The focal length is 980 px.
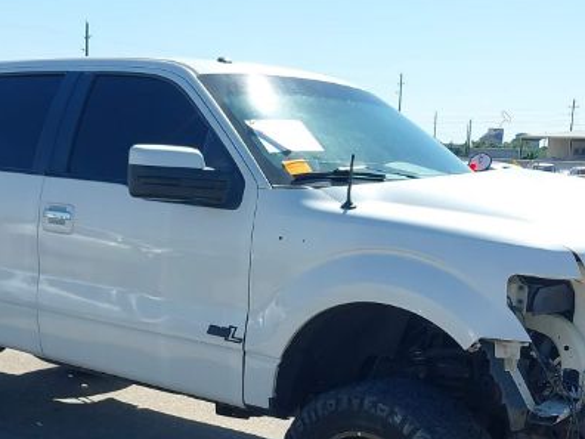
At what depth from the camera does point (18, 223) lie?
518 cm

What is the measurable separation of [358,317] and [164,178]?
1022 millimetres

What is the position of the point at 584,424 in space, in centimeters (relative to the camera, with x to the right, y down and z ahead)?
(117, 82, 391)

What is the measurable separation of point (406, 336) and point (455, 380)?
29 centimetres

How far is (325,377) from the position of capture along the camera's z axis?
176 inches

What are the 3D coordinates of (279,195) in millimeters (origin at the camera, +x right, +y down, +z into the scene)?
(-54, -98, 4217)

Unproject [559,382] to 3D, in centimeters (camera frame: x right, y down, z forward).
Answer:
(100, 61, 367)

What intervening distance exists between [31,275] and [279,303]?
5.40 ft

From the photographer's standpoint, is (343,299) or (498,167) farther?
(498,167)

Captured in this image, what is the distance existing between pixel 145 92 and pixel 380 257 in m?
1.71

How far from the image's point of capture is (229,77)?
4.82 m

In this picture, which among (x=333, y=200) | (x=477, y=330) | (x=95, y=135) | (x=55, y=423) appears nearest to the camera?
(x=477, y=330)

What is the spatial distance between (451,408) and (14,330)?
2608 millimetres

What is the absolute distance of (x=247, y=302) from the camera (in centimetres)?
425

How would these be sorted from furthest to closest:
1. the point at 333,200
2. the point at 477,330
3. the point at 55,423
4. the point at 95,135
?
1. the point at 55,423
2. the point at 95,135
3. the point at 333,200
4. the point at 477,330

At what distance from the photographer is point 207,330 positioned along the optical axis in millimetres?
4370

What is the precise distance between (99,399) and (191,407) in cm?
68

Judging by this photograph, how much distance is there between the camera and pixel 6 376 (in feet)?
25.5

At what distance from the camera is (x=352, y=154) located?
471cm

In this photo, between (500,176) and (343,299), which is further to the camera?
(500,176)

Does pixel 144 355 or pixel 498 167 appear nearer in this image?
pixel 144 355

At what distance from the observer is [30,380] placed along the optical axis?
763 cm

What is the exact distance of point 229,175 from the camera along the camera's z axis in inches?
168
